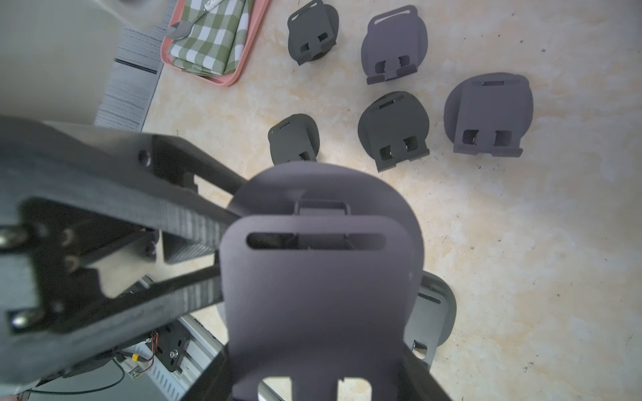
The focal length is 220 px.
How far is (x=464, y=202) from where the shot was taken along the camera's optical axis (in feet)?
0.822

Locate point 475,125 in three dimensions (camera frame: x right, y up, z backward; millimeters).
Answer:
(168, 86, -238)

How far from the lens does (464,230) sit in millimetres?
249

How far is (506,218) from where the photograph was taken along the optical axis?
0.772 ft

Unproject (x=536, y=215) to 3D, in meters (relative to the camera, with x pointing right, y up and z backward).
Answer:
(0.222, -0.002, -0.226)

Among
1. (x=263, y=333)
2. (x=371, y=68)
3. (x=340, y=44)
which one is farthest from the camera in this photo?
(x=340, y=44)

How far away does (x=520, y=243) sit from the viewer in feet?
0.752

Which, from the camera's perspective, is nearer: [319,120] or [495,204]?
[495,204]

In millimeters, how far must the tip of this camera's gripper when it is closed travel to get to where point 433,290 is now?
197

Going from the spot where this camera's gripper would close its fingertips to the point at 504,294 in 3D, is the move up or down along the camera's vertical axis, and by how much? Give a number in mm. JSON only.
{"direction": "down", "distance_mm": 28}

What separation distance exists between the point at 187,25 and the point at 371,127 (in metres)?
0.402

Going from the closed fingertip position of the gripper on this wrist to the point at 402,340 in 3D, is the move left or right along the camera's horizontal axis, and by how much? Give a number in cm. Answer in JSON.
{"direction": "right", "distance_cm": 2.6}

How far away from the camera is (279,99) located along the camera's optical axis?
0.355 meters

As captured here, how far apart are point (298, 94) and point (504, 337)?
378mm

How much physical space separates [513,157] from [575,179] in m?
0.053

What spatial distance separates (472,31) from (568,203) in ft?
0.660

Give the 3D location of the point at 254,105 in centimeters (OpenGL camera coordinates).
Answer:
(-10.2, 16.5, -37.2)

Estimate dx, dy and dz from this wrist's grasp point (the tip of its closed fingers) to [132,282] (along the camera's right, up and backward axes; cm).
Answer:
(-8.0, 2.3, -0.2)

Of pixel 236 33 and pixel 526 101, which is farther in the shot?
pixel 236 33

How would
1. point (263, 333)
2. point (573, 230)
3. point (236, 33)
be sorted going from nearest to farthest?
point (263, 333)
point (573, 230)
point (236, 33)

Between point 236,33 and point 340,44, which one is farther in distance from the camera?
point 236,33

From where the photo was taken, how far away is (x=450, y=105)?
26.3 centimetres

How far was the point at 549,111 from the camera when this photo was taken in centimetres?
22.9

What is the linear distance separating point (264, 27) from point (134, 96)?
342 millimetres

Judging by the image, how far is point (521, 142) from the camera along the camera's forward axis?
0.773ft

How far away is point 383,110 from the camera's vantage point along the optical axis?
273mm

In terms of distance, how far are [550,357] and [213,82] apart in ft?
1.875
